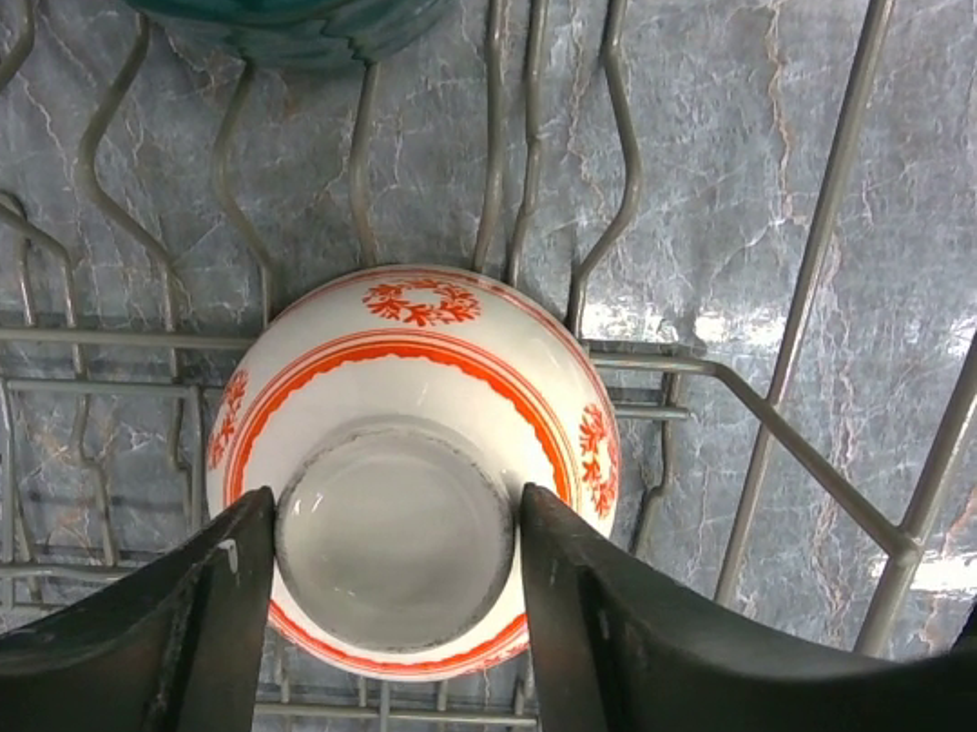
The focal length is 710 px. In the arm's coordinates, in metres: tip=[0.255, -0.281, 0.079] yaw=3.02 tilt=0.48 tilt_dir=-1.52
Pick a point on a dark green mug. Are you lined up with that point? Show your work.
Dark green mug: at (274, 20)
Where the gripper would land: (399, 502)
Offset right in the image ≈ -0.014 m
Offset up in the image ≈ 0.088 m
Image right, in the arm's axes = (cos(yaw), sin(yaw)) = (cos(3.02), sin(3.02)) = (-0.993, 0.121)
Image up, in the arm's axes = (-sin(yaw), cos(yaw)) = (-0.121, -0.993)
Move = offset right × image right + offset up × image up = -0.014 × (-0.993, 0.121) + 0.088 × (-0.121, -0.993) = (0.003, -0.089) m
Target = tip + move = (0.255, -0.281) + (0.003, -0.089) = (0.258, -0.370) m
Distance to move = √(0.003² + (-0.089)²) = 0.089 m
Lined up (within 0.02 m)? 0.089 ≥ 0.02, so no
